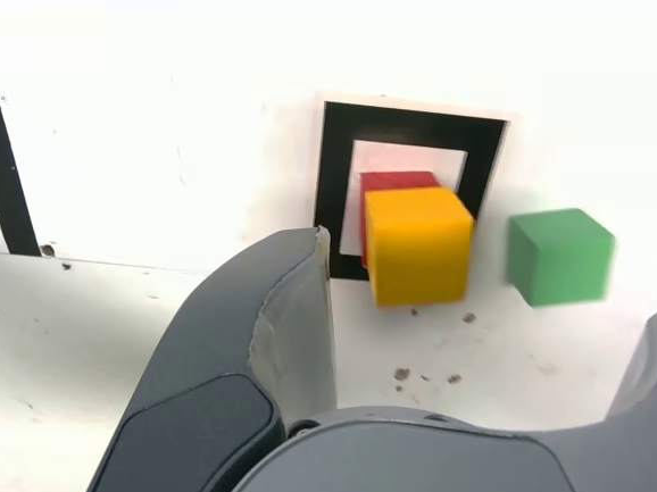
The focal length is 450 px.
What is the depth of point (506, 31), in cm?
21.2
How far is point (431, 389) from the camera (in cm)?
33.3
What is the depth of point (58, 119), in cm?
23.6
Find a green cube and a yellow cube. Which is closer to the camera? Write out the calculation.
Green cube: pixel (559, 249), depth: about 22.8 cm
Yellow cube: pixel (418, 227), depth: about 17.9 cm
Compare the depths: 17.9 < 22.8
Answer: yellow cube
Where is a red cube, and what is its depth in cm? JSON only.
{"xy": [371, 181], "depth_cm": 24.0}
